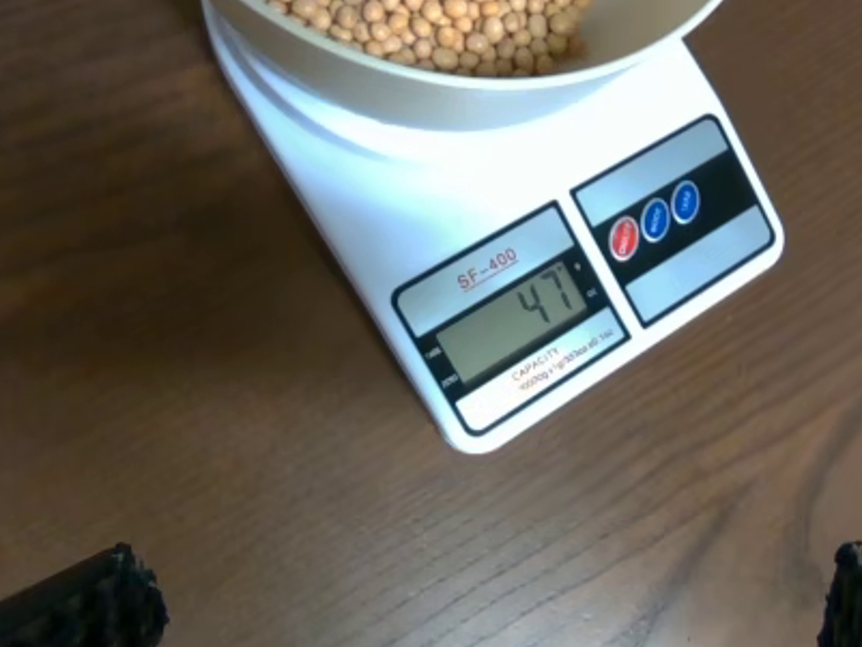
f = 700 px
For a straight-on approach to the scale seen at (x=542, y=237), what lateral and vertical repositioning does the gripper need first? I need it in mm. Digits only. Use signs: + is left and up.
(-16, 3)
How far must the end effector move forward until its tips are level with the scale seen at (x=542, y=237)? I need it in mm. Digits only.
161
